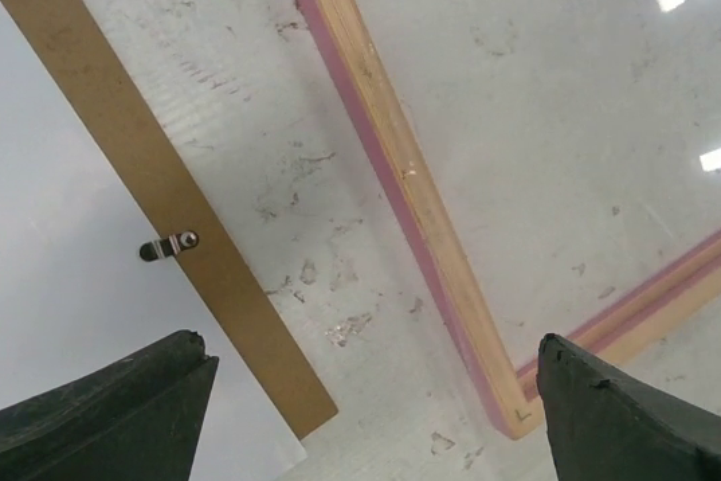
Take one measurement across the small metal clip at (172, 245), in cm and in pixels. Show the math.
Real span: about 2.3 cm
Edges: (140, 255), (198, 238)
Apparent span = sqrt((198 - 140)^2 + (255 - 238)^2) = 60 px
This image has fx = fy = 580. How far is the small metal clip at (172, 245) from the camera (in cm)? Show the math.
Distance from the camera = focal length * real span / apparent span = 580 * 2.3 / 60 = 22.2 cm
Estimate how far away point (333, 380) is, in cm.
26.7
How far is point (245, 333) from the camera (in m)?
0.25
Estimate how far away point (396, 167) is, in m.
0.26
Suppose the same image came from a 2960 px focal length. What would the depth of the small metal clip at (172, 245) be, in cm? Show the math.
Distance from the camera = focal length * real span / apparent span = 2960 * 2.3 / 60 = 113.5 cm
